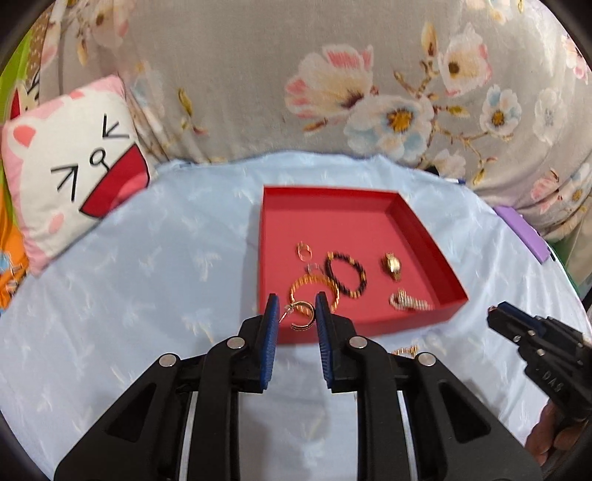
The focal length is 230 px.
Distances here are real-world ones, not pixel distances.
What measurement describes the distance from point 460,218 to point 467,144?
0.784ft

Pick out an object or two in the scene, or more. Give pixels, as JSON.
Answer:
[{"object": "gold hoop earring", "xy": [304, 315]}]

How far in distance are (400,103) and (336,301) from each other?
437 millimetres

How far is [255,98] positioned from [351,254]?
0.361 metres

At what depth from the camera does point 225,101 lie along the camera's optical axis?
1.304ft

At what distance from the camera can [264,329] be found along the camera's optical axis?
0.085 metres

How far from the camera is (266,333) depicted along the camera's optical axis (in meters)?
0.083

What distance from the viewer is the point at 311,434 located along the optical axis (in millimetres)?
146

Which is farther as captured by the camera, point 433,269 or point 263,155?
point 263,155

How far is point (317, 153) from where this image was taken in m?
0.518

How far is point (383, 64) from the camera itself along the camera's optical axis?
0.329 metres

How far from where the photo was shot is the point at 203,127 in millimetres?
438

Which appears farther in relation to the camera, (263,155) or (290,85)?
(263,155)

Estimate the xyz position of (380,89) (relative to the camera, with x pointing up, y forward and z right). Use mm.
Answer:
(316, 378, 176)

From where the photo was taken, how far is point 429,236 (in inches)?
11.66

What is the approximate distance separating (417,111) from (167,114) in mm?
569

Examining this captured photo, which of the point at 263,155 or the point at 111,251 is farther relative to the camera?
the point at 263,155

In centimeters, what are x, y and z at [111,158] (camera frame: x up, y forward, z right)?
(15.9, 31.1, -35.8)
